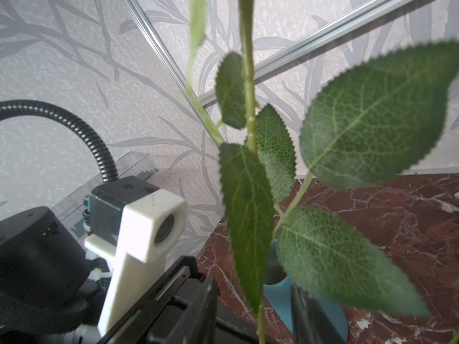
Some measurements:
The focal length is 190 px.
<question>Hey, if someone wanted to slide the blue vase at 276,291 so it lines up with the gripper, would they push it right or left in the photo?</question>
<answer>Left</answer>
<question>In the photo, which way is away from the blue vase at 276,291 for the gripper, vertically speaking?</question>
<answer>Up</answer>
